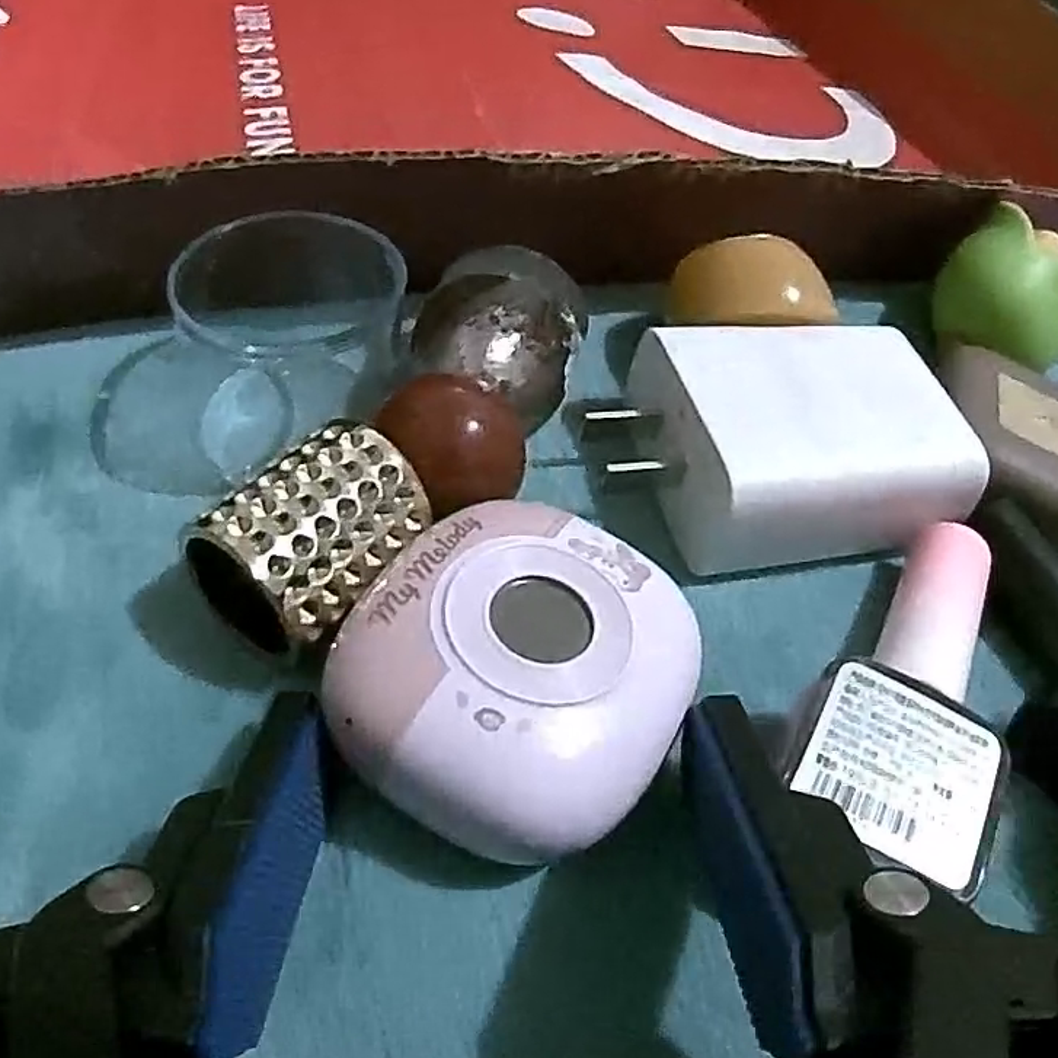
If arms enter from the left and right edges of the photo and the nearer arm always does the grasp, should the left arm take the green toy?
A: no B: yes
A
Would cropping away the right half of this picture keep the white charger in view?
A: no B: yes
A
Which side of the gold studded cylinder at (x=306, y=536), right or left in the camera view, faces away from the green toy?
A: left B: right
A
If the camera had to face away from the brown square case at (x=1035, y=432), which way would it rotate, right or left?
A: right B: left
B
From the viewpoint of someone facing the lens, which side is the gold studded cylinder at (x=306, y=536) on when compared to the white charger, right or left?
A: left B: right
B
